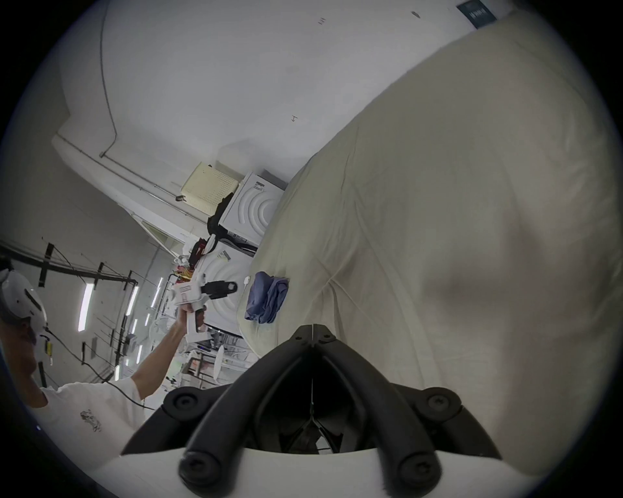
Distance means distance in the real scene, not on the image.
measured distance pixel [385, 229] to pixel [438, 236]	10.1 centimeters
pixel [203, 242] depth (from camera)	123.1 centimeters
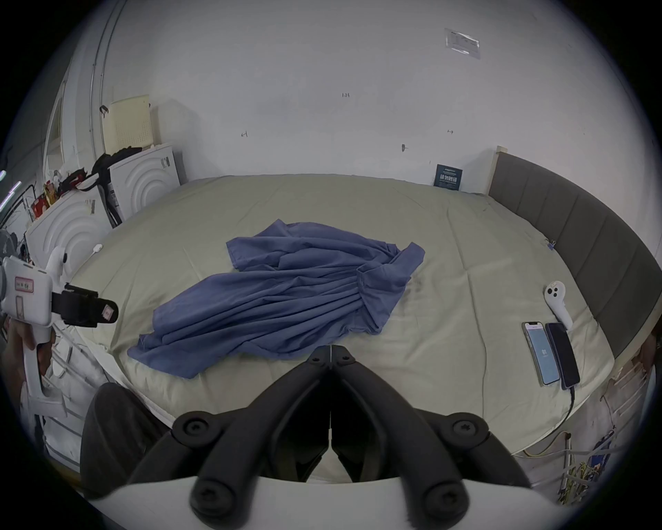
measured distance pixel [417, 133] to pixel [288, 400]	126.2 centimeters
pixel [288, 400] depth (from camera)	6.1 centimeters
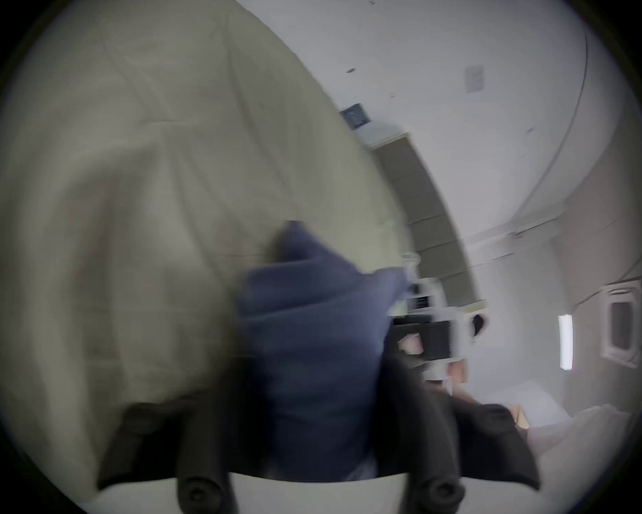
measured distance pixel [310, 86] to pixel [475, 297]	109.5 centimeters
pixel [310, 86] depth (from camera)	37.7 centimeters
